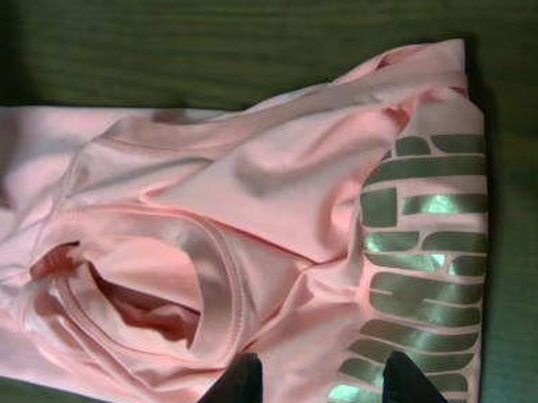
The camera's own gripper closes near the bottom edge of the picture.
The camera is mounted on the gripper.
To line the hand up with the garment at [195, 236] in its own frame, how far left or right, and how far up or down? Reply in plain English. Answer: In gripper coordinates, pointing the fingers straight at the garment at [195, 236] calls for a shift of 6.5 cm left and 2.9 cm down.
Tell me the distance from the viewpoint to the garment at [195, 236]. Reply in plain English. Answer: Seen from the camera, the garment at [195, 236] lies at a depth of 22.6 cm.
